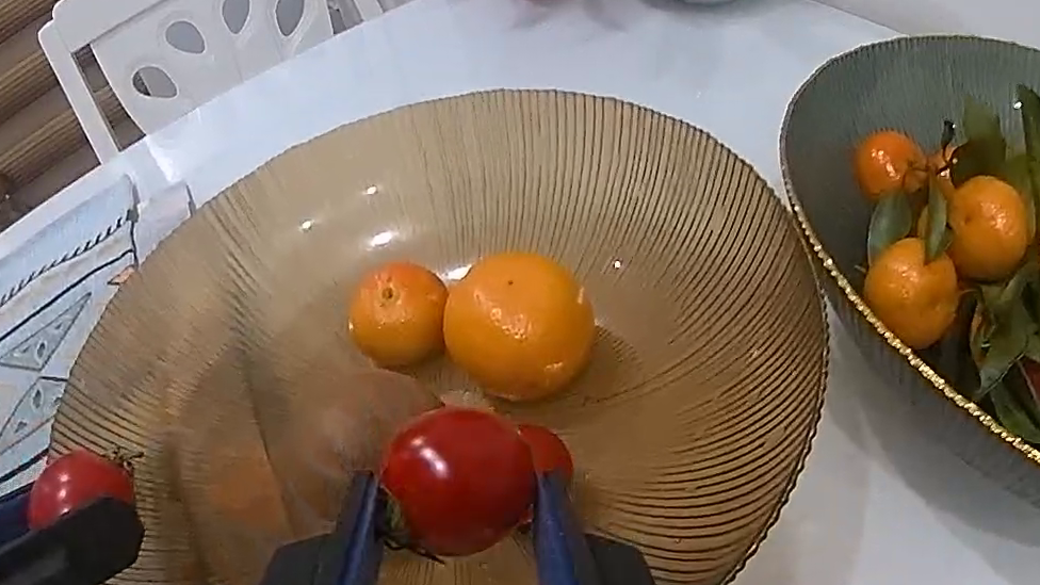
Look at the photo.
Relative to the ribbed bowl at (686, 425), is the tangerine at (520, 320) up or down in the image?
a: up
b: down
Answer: a
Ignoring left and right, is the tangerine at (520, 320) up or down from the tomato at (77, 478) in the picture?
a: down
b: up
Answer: b
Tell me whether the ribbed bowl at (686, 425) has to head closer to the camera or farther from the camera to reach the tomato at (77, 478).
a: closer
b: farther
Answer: a
